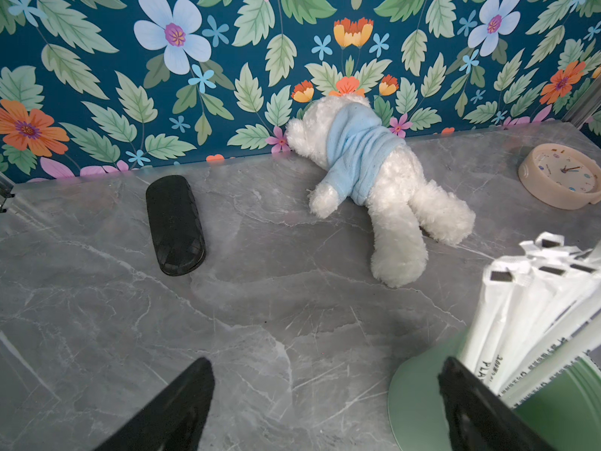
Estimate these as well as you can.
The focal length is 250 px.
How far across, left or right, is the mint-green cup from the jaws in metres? right by 0.154 m
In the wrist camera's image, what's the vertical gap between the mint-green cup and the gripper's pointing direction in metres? down by 0.082 m
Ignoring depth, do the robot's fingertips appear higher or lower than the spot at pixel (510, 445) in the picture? higher
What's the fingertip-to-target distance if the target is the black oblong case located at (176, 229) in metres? about 0.327 m
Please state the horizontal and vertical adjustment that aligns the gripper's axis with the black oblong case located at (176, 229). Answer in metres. left by 0.209 m and down by 0.069 m
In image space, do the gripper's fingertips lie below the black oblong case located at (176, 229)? yes
